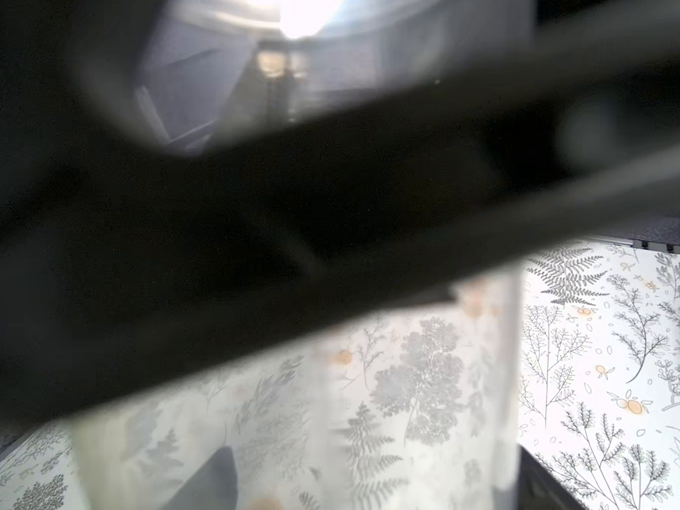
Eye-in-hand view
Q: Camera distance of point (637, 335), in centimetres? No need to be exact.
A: Approximately 35 centimetres.
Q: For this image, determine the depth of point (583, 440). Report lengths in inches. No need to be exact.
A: Depth: 11 inches.
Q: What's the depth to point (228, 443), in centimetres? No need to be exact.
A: Roughly 20 centimetres.
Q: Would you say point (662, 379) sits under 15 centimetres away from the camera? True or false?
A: False.
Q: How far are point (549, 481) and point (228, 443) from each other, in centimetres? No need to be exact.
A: Estimated: 18 centimetres.
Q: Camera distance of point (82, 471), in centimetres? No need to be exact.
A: Somewhere near 38 centimetres.
